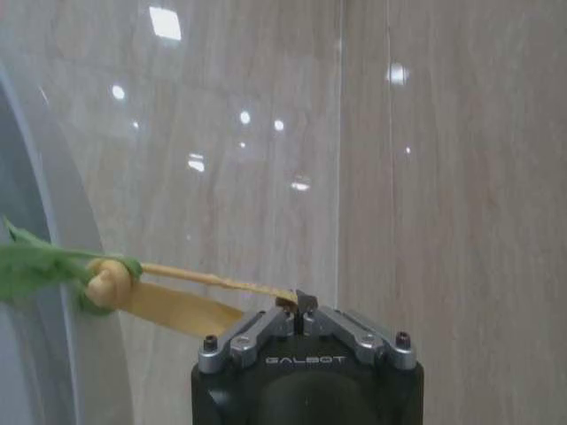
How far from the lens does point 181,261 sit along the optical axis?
1.984 ft

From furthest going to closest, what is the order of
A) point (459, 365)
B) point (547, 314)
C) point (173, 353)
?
point (173, 353), point (459, 365), point (547, 314)

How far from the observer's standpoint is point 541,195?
211mm

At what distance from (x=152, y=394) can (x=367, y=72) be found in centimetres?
64.5

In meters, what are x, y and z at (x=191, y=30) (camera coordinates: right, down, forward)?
(-0.241, -0.351, 0.723)

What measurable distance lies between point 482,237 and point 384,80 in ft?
1.004

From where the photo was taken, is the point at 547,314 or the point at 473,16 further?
the point at 473,16

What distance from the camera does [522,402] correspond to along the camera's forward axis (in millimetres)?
208

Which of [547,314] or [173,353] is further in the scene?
[173,353]

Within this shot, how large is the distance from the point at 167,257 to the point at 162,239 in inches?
1.30

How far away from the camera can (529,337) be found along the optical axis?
20.8 centimetres

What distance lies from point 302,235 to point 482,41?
0.429 meters

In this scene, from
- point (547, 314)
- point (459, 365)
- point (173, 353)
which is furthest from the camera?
point (173, 353)

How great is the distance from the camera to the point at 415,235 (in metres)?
0.365

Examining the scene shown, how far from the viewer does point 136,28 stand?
0.698 metres

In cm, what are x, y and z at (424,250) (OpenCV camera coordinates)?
(16.5, 3.1, 34.4)

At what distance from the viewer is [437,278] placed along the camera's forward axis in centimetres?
31.7

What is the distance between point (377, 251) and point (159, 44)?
0.627 metres

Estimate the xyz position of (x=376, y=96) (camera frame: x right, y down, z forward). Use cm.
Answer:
(16.4, -16.6, 53.0)

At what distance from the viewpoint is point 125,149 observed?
0.633 metres

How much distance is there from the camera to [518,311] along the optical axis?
0.218 m

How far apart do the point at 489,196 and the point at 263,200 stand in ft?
1.533

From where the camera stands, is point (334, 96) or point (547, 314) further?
point (334, 96)
